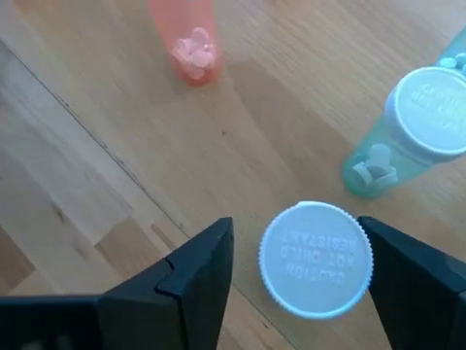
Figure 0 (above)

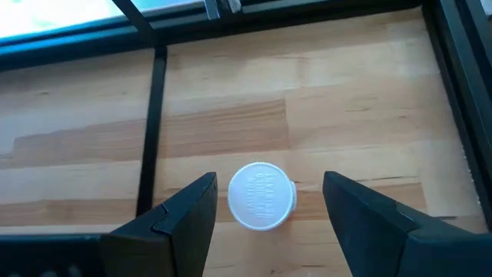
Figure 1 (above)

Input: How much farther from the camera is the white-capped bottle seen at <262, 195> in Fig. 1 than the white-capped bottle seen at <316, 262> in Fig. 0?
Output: 26 mm
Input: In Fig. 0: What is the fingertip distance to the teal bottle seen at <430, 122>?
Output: 52 mm
